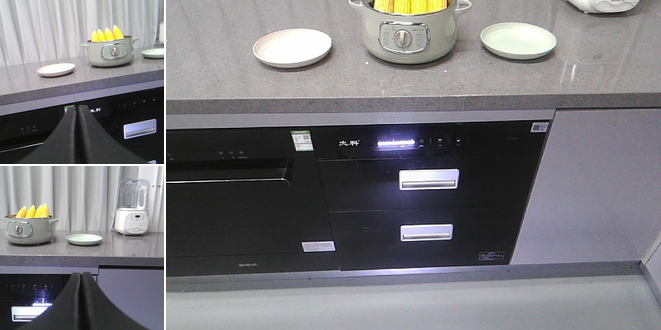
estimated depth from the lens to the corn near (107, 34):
97cm
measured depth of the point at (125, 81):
73cm
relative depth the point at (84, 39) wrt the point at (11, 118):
59cm
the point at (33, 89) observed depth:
67cm
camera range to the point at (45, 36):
122cm
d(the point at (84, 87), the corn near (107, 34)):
42cm
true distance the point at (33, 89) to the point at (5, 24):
72cm
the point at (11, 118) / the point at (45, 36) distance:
71cm
